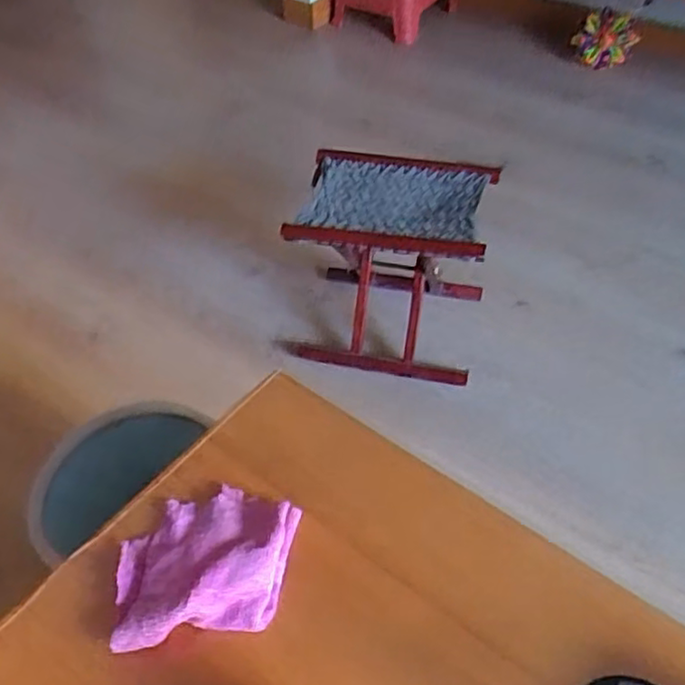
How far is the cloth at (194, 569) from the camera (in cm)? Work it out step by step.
Opposite edges: (117, 565), (286, 565)
Actual span ~ 13.5 cm
Apparent span = 286 - 117 = 169 px
Focal length ~ 690 px
Depth = focal length * actual span / apparent span = 690 * 13.5 / 169 = 55.1 cm
